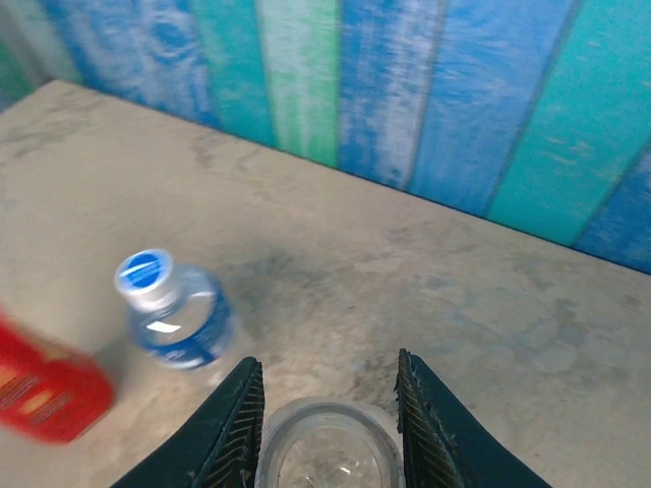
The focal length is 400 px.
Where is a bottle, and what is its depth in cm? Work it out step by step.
Location: (181, 315)
Edges: (148, 352), (209, 273)
Size in pixels = √((209 − 148)² + (352 − 273)²) = 100 px
Real size ≈ 6.2 cm
Distance = focal length × real size ÷ size in pixels = 400 × 6.2 ÷ 100 = 24.8 cm
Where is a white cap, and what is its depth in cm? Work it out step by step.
Location: (145, 282)
Edges: (138, 253), (153, 311)
Size in pixels = √((153 − 138)² + (311 − 253)²) = 60 px
Real size ≈ 3.5 cm
Distance = focal length × real size ÷ size in pixels = 400 × 3.5 ÷ 60 = 23.3 cm
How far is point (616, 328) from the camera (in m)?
0.361
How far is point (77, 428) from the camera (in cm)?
31.4
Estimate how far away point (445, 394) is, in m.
0.071
